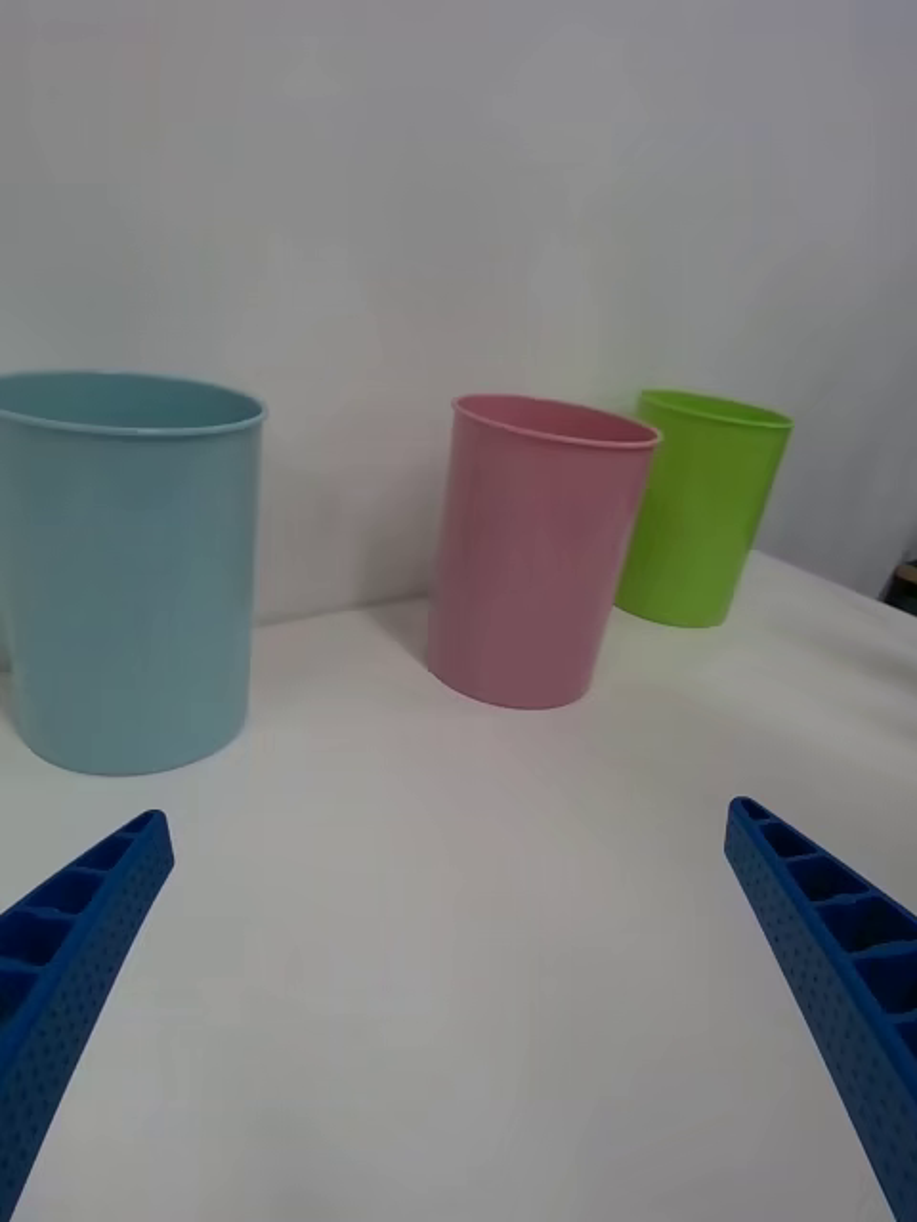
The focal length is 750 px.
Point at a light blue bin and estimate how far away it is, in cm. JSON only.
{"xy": [127, 571], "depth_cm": 38.9}
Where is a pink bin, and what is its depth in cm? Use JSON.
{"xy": [537, 552], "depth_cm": 51.0}
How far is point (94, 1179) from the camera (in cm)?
26.3
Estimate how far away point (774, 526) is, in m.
1.069
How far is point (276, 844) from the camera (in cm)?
41.4
